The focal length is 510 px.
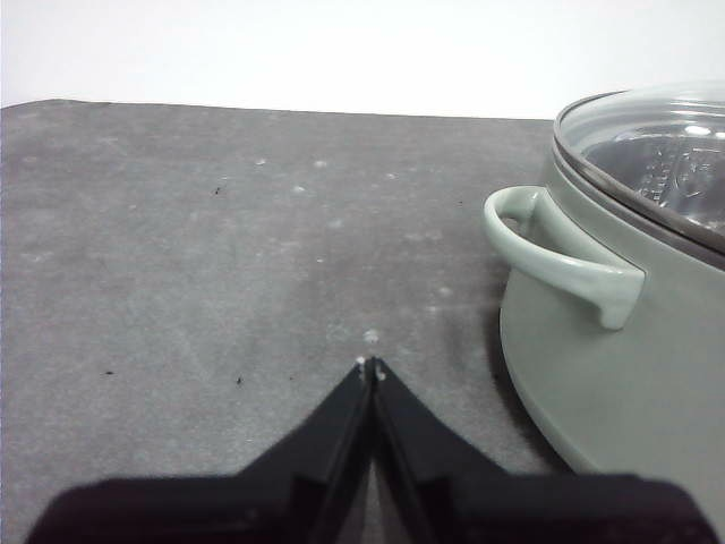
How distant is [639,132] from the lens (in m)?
0.293

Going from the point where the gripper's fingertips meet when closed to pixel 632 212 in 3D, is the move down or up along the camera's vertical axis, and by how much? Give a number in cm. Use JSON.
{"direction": "up", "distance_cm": 4.7}

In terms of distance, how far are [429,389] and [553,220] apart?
124mm

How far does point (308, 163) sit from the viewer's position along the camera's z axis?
1.826ft

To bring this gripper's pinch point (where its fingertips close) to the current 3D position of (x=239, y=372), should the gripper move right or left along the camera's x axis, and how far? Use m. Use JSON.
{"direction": "left", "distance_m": 0.074}

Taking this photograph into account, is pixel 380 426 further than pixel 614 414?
No

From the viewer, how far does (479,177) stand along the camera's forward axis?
0.545 meters

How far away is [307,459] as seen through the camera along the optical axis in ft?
0.271

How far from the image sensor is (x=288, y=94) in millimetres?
710

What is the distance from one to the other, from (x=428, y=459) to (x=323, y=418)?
0.024 metres

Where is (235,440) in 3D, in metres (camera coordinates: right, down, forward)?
(-0.067, 0.082, 0.253)

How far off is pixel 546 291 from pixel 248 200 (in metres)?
0.327

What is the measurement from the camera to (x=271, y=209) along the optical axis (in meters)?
0.464

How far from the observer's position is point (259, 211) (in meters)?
0.458

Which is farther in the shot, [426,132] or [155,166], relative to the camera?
[426,132]

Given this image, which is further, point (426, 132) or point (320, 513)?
point (426, 132)

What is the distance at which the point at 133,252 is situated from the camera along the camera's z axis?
39.2 centimetres

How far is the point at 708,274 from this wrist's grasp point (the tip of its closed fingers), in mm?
106

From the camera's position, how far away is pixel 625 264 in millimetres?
174

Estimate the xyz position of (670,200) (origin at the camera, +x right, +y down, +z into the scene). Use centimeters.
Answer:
(17.8, -4.3, 30.7)

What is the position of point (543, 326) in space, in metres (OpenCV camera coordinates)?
(0.075, 0.024, 0.226)

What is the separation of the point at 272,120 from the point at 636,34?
489 millimetres

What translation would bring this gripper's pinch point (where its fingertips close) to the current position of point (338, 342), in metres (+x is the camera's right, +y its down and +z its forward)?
(-0.020, 0.016, 0.183)

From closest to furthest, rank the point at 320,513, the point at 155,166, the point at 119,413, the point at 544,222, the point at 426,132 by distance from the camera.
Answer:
1. the point at 320,513
2. the point at 544,222
3. the point at 119,413
4. the point at 155,166
5. the point at 426,132

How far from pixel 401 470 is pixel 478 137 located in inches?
24.36

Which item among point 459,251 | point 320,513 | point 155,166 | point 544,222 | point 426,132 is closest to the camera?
point 320,513

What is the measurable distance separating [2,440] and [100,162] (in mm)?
364
